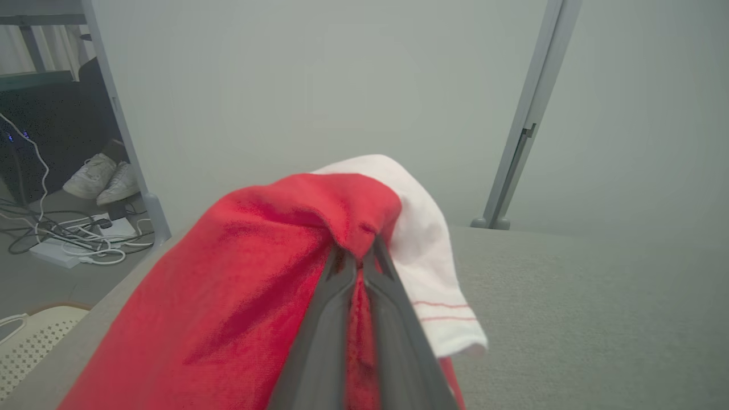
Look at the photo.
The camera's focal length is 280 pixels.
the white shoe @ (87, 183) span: 210 millimeters
